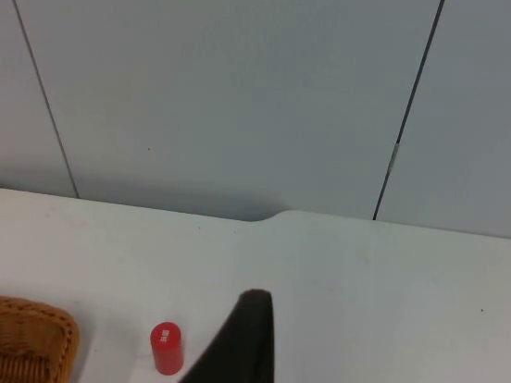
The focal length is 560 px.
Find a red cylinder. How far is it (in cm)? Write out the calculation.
Location: (166, 347)
Opposite edges: (152, 350), (182, 347)
Span in the image = √((182 − 152)² + (350 − 347)²) = 30 px
True span ≈ 2.9 cm
Distance = focal length × true span ÷ span in the image = 560 × 2.9 ÷ 30 = 54.1 cm
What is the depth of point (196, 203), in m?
0.76
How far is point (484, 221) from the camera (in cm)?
72.7
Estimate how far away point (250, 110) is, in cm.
62.4
